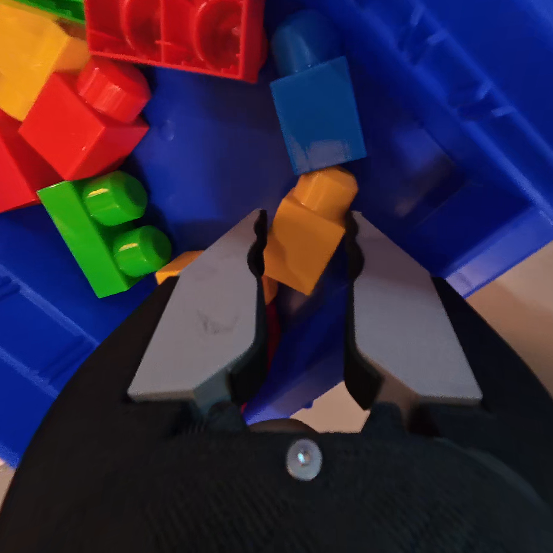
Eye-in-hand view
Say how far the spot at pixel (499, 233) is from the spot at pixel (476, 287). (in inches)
0.9 inches
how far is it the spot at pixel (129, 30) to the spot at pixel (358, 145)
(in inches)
4.3 inches
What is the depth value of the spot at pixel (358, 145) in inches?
4.5 inches
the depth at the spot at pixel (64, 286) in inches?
7.4 inches
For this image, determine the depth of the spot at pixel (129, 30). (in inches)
5.1 inches
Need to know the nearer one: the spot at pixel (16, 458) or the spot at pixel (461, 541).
The spot at pixel (461, 541)
